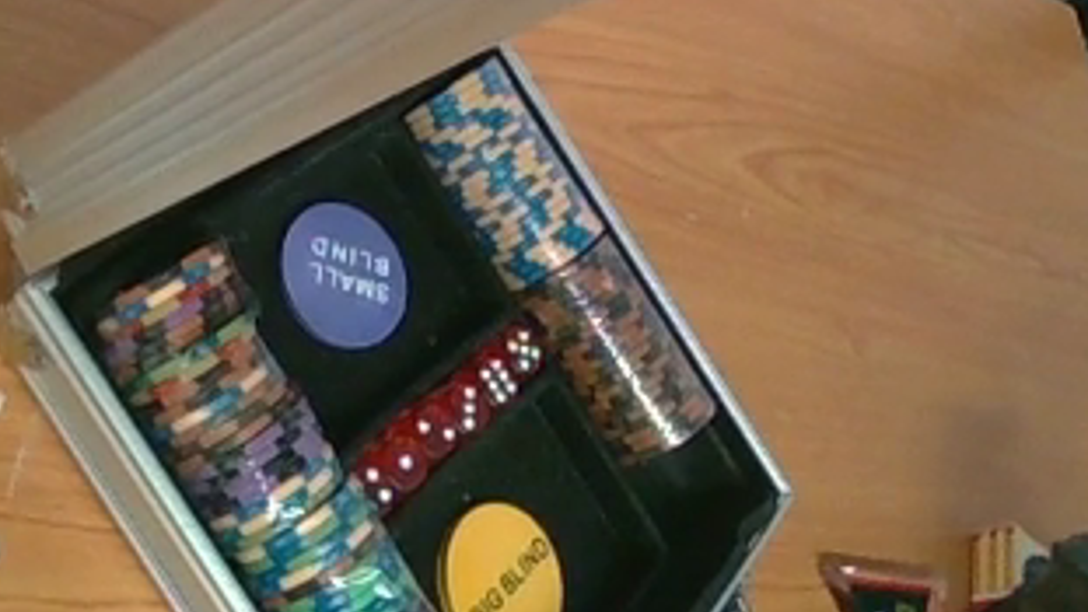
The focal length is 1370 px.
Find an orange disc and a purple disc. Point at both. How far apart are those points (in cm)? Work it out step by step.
Orange disc: at (498, 582), depth ≈ 41.8 cm
Purple disc: at (341, 274), depth ≈ 42.9 cm
Gap in the image plane ≈ 10.5 cm
Depth gap = 42.9 - 41.8 = 1.1 cm
Distance = √(gap in the image plane² + depth gap²) = √(10.5² + 1.1²) = 10.6 cm
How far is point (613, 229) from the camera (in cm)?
47.6
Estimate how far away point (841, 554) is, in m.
0.53
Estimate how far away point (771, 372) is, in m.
0.55
